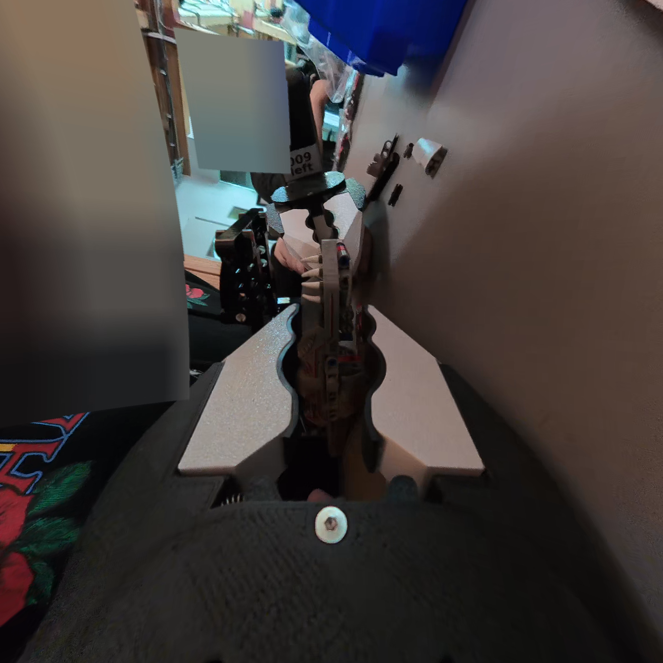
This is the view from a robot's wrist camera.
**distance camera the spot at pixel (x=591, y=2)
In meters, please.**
0.083

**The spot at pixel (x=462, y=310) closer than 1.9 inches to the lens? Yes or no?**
no

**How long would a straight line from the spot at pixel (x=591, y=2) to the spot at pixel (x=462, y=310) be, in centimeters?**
9.8

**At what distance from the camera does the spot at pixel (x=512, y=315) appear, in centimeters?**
8.9

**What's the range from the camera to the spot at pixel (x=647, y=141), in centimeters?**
6.2

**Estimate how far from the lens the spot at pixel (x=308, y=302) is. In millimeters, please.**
150

